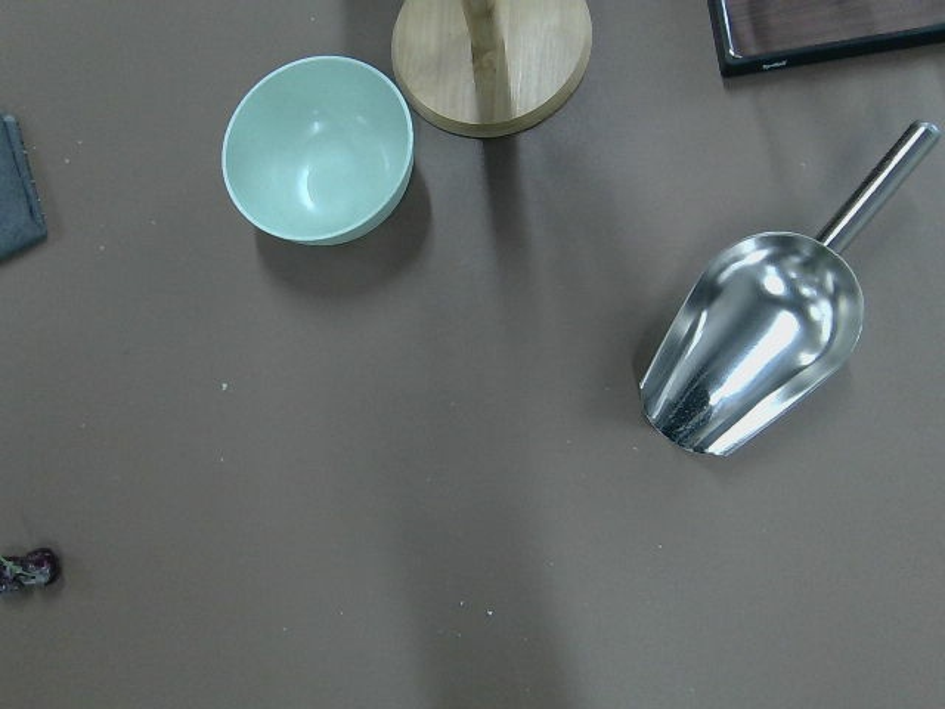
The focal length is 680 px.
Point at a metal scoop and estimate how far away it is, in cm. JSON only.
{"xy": [770, 321], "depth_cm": 42.8}
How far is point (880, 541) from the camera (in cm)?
41.8
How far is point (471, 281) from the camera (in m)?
0.486
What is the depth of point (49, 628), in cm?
48.8
